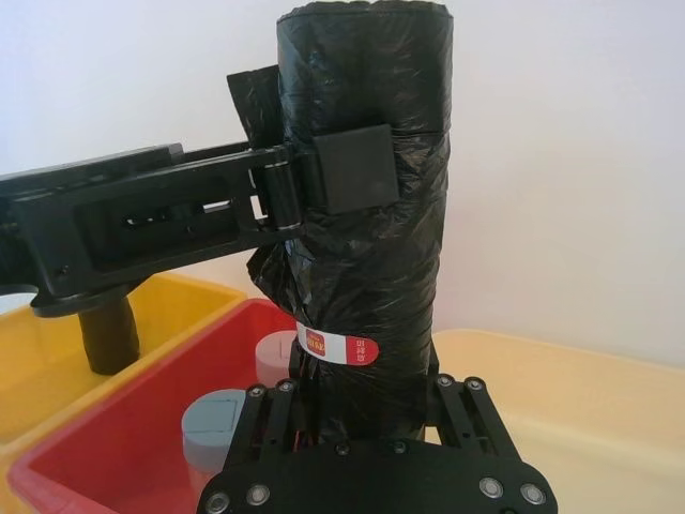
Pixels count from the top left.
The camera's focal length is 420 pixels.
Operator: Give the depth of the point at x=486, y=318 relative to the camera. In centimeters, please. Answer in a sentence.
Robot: The point at x=486, y=318 is at a depth of 41.4cm.
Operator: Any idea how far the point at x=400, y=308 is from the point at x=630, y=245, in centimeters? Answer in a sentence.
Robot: The point at x=400, y=308 and the point at x=630, y=245 sit about 31.2cm from each other.
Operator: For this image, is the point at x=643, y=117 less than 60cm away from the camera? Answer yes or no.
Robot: yes
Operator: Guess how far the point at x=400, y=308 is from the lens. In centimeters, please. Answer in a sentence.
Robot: In this image, the depth of the point at x=400, y=308 is roughly 12.3cm.
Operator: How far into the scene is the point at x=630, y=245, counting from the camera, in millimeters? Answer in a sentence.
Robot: The point at x=630, y=245 has a depth from the camera of 344mm.
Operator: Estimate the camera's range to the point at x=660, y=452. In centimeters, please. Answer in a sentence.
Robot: Seen from the camera, the point at x=660, y=452 lies at a depth of 32.5cm.
